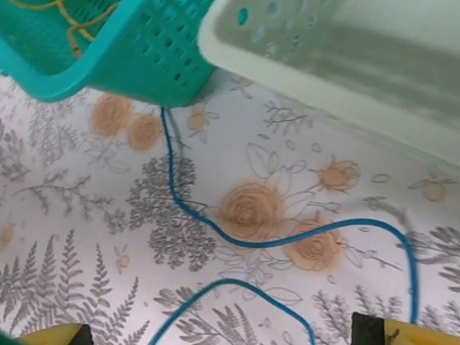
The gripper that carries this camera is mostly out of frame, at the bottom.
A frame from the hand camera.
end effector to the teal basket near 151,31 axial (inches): 6.6
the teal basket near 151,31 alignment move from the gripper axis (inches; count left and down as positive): (1.4, -1.6)
